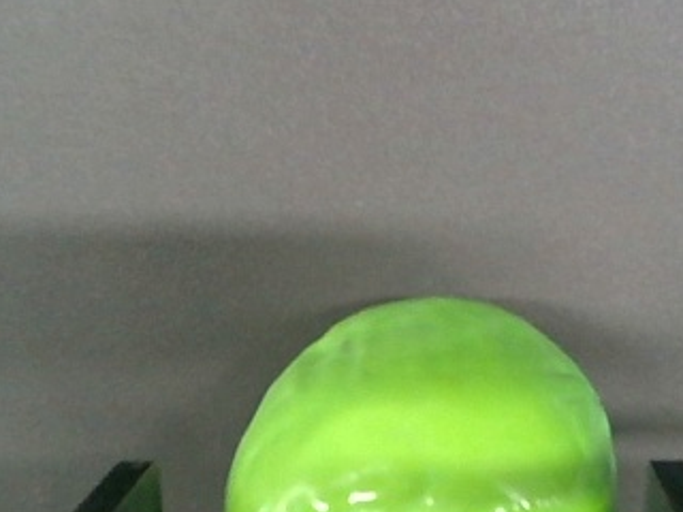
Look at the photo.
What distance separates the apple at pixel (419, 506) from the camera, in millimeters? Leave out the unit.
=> 127
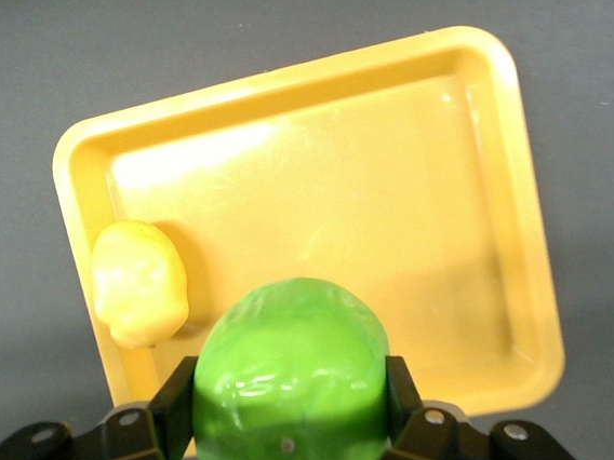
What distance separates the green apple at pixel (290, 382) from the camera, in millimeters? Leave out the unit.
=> 127
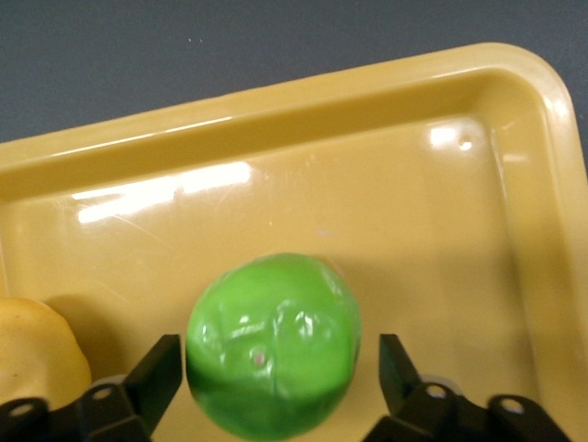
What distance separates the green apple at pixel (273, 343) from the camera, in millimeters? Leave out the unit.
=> 121
